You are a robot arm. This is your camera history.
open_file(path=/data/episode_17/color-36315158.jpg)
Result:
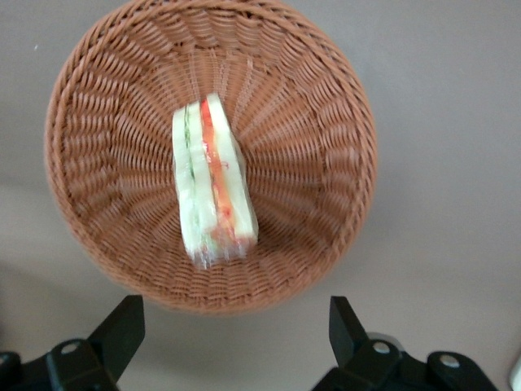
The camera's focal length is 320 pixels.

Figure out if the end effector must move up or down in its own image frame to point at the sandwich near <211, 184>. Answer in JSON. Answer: {"answer": "up"}
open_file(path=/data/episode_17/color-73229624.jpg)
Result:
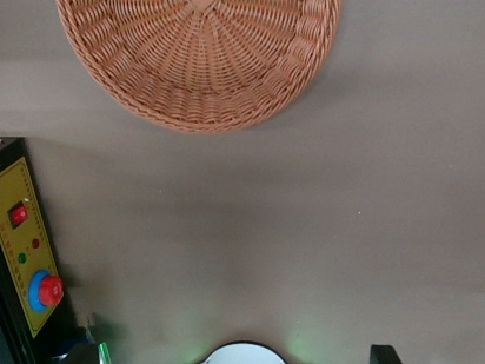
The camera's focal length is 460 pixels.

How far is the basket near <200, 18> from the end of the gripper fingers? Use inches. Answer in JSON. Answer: {"answer_in": 17.3}
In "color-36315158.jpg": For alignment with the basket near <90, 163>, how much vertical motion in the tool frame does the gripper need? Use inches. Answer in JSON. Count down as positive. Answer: {"down_in": -2.5}
